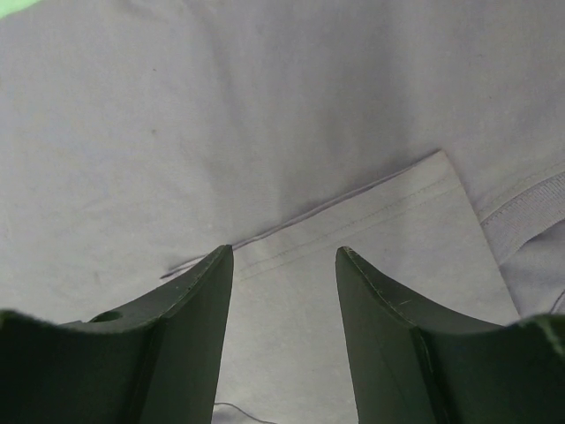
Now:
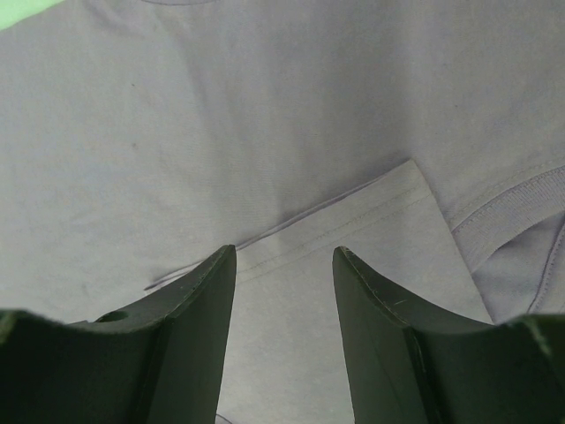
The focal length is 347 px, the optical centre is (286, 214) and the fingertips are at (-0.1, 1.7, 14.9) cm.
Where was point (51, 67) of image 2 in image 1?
[69, 50]
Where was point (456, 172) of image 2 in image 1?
[488, 164]
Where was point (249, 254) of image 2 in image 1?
[270, 244]
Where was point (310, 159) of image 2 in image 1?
[337, 148]
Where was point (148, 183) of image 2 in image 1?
[167, 170]
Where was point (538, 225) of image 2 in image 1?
out of view
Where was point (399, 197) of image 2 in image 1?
[428, 189]
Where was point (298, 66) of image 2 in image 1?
[329, 54]
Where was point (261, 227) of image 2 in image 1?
[285, 216]
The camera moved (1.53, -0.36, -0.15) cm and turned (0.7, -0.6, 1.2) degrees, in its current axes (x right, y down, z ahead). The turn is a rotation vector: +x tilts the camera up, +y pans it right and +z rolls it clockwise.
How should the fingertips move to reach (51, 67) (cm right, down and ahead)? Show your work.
Match in image 1: (69, 50)
Lens distortion: small
With the camera's turn undone = (69, 50) rotated by (-0.7, 0.6, -1.2) degrees = (72, 61)
Parallax in x = 72 - 51 = 21 px
Pixels from centre = 72 - 286 = -214 px
Depth = (focal length × move right - pixels from centre × move ahead) / parallax = (347 × 1.53 - (-214) × (-0.15)) / 21 = (530.91 - 32.1) / 21 = 498.81 / 21 = 23.8 cm
Right of the camera ≈ -16.4 cm
Down from the camera ≈ -10.2 cm
From the fingertips = (right, down, depth) - fingertips = (-16.4, -10.2, 23.8) - (-0.1, 1.7, 14.9) = (-16.3, -11.9, 8.9) cm
Would closing now pinch that exact spot? no
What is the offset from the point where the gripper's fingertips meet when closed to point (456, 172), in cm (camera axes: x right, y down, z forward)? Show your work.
Match in image 1: (488, 164)
Lens distortion: small
With the camera's turn undone = (488, 164) rotated by (-0.7, 0.6, -1.2) degrees = (491, 164)
Parallax in x = 491 - 456 = 35 px
Pixels from centre = 491 - 286 = 205 px
Depth = (focal length × move right - pixels from centre × move ahead) / parallax = (347 × 1.53 - 205 × (-0.15)) / 35 = (530.91 - (-30.75)) / 35 = 561.66 / 35 = 16.0 cm
Right of the camera = (x - centre x) × depth / focal length = (456 - 286) × 16.0 / 347 = 7.8 cm
Down from the camera = (y - centre y) × depth / focal length = (172 - 214) × 16.0 / 347 = -1.9 cm
From the fingertips = (right, down, depth) - fingertips = (7.8, -1.9, 16.0) - (-0.1, 1.7, 14.9) = (7.9, -3.6, 1.1) cm
Would closing now pinch that exact spot? no
